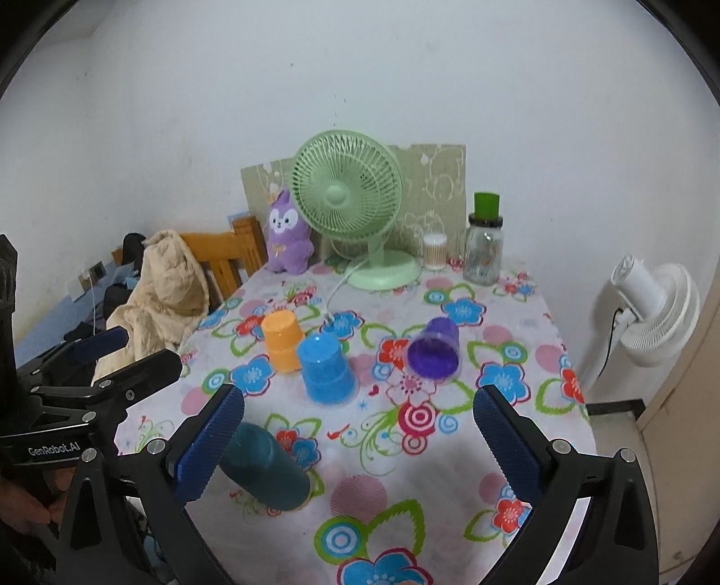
From this vantage point, how far off is pixel column 559, row 162?
Answer: 45.3 centimetres
Taking depth into account, what's the distance between pixel column 172, row 425 and pixel column 559, row 162?
Answer: 92.3 centimetres
What is the depth value of pixel column 398, row 334?
Answer: 44.9 centimetres
What's the range from the camera to pixel column 371, row 407?
Answer: 33.7 centimetres
